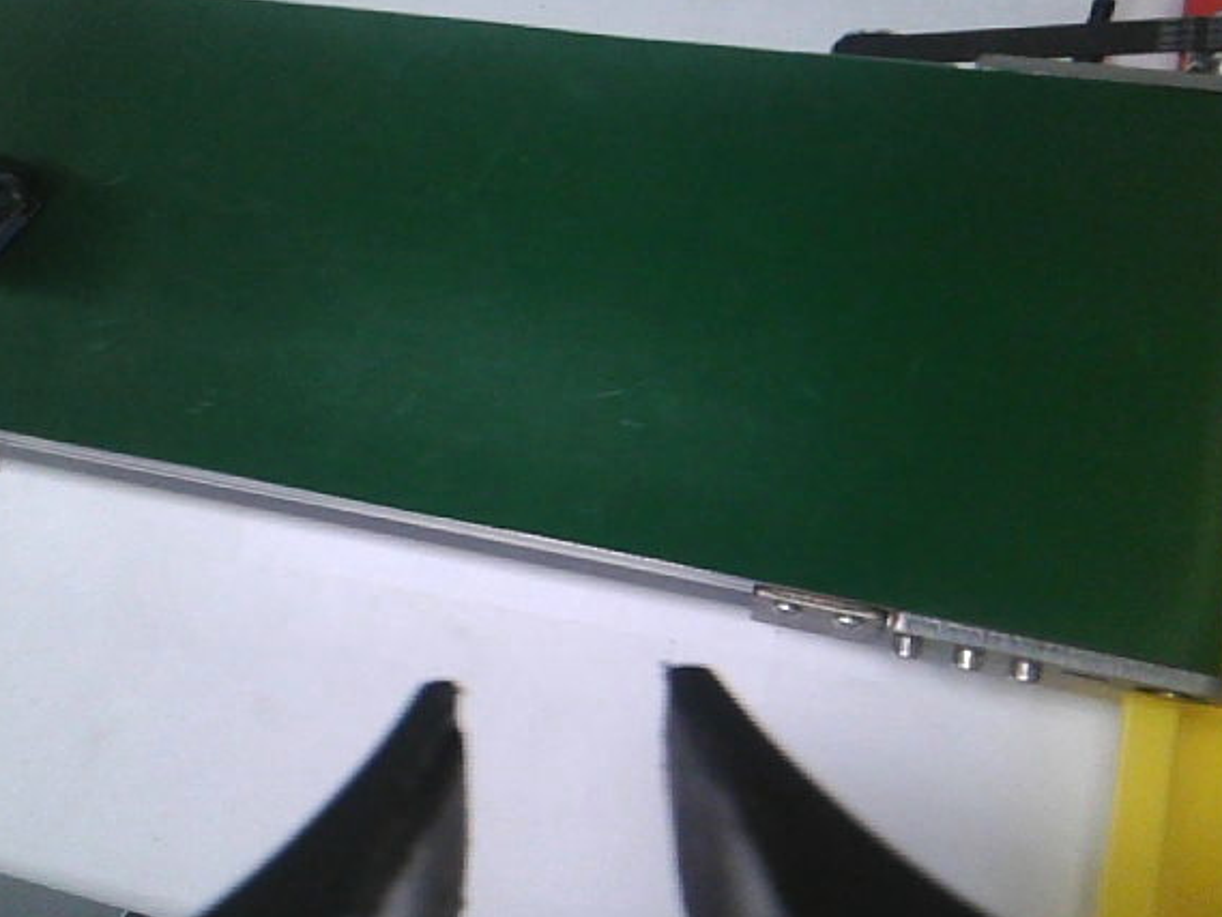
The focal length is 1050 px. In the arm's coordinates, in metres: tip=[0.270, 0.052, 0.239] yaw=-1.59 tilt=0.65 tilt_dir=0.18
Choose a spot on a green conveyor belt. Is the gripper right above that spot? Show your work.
Green conveyor belt: pixel (879, 331)
Where the gripper would land: (673, 764)
Error right in the picture ≈ 0.060 m
Error up in the picture ≈ 0.109 m
Picture right, in the arm's axes = (cos(yaw), sin(yaw)) = (cos(-1.59), sin(-1.59)) = (-0.019, -1.000)
Picture up, in the arm's axes = (-sin(yaw), cos(yaw)) = (1.000, -0.019)
Move = error right × picture right + error up × picture up = 0.060 × (-0.019, -1.000) + 0.109 × (1.000, -0.019) = (0.108, -0.062) m
Goal = tip + move = (0.270, 0.052) + (0.108, -0.062) = (0.378, -0.010) m
Distance to move = √(0.108² + (-0.062)²) = 0.125 m
Lined up (within 0.02 m)? 0.125 ≥ 0.02, so no
